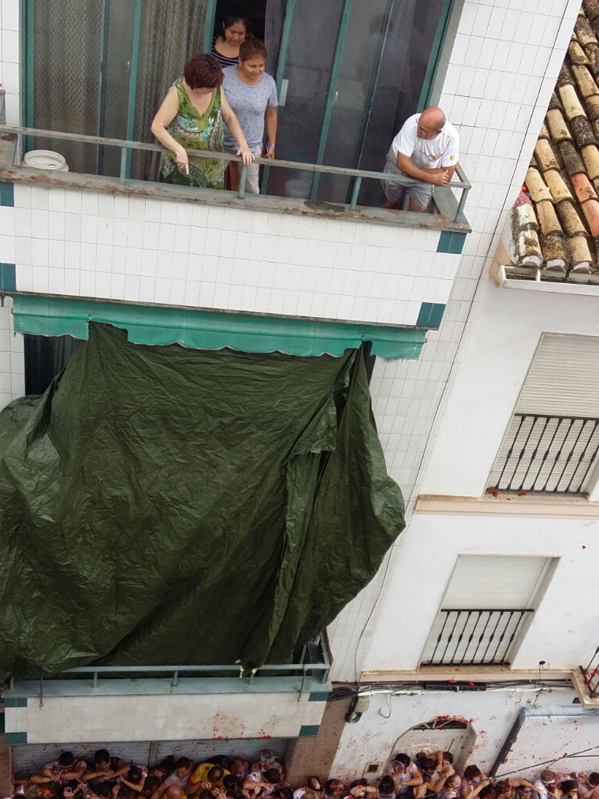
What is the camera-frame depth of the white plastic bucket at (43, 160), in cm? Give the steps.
Edge pixels: (23, 159), (68, 166)
Real span parallel to the image plane ≈ 35.2 cm
Apparent span = √((68 - 23)² + (166 - 159)²) = 46 px
Focal length ≈ 970 px
Distance from the camera = focal length × real span / apparent span = 970 × 35.2 / 46 = 742.3 cm
